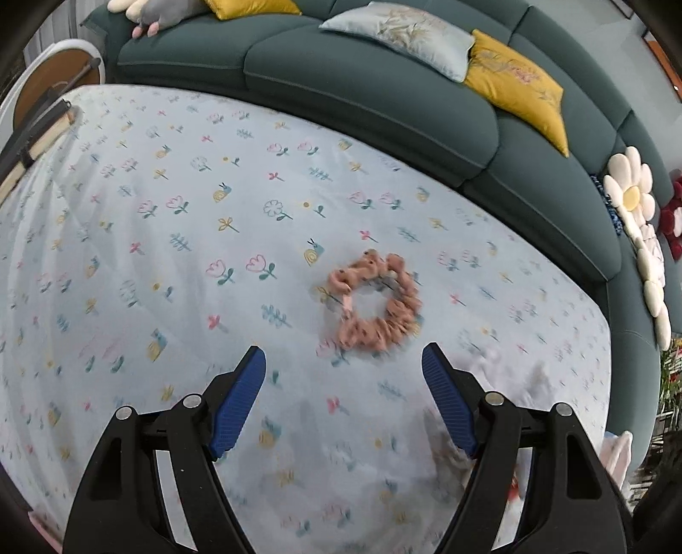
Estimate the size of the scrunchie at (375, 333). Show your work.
Actual size ≈ 7.6 cm
Opposite edges: (367, 250), (384, 350)
Apparent size = √((384 − 367)² + (350 − 250)²) = 101 px
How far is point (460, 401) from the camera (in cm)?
7.5
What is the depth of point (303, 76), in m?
0.501
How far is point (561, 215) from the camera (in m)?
0.537
